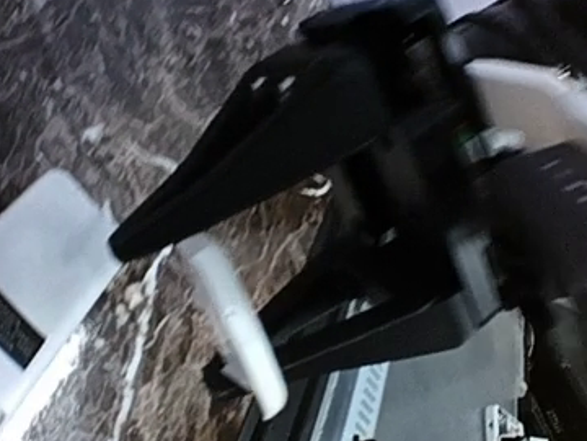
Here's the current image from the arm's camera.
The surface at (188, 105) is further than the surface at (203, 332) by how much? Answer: About 4.8 centimeters
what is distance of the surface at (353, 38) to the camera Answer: About 15.1 centimeters
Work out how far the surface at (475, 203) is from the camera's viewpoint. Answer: About 14.7 centimeters
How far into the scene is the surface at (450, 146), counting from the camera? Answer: About 14.0 centimeters
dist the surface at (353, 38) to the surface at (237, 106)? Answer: About 4.0 centimeters
